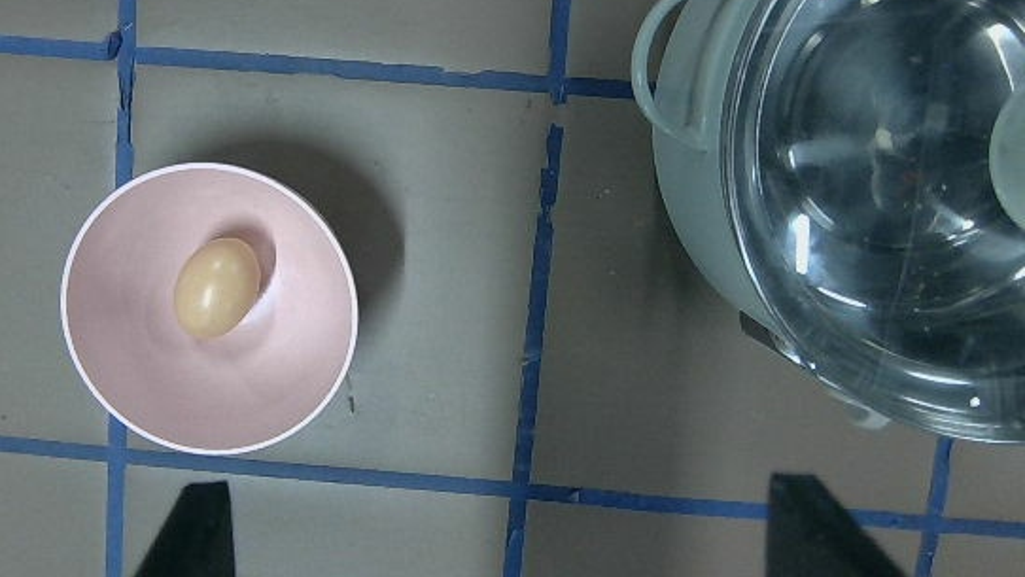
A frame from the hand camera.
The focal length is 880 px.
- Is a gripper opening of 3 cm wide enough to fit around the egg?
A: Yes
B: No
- B
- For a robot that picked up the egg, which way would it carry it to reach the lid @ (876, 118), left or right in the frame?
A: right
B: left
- A
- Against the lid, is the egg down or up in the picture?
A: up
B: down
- B
